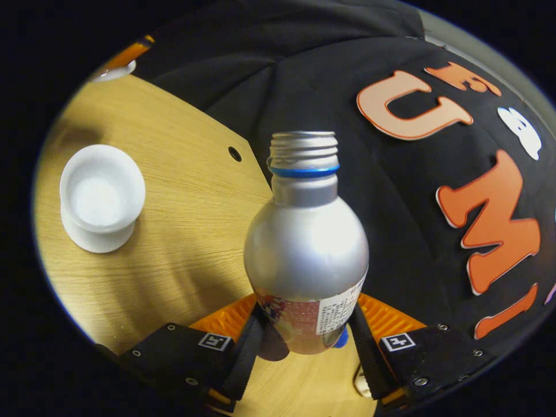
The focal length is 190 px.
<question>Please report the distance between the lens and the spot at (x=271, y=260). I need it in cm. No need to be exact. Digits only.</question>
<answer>8</answer>
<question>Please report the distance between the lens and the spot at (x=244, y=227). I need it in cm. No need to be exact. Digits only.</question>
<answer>36</answer>
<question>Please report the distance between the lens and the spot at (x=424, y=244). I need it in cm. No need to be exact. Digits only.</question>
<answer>32</answer>
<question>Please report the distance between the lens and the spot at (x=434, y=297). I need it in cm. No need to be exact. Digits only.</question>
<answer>28</answer>
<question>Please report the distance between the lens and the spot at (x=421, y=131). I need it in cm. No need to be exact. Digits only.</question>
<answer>33</answer>
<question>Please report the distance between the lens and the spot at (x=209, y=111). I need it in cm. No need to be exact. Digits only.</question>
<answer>59</answer>
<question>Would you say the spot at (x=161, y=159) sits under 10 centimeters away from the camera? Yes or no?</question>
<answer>no</answer>
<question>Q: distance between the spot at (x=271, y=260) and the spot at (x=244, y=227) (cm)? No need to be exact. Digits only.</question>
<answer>29</answer>
